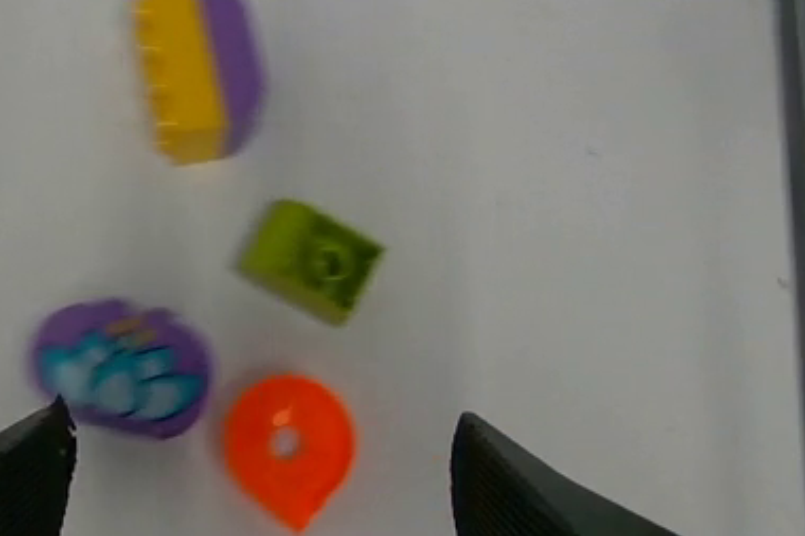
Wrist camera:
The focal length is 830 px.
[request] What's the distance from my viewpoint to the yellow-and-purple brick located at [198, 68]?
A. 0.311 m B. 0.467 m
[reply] A
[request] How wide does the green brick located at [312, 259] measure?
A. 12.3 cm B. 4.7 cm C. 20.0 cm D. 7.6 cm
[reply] B
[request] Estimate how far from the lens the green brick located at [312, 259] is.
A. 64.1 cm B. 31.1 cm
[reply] B
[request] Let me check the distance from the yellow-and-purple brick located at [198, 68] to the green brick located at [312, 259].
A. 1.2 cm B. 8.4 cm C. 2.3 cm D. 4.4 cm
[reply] B
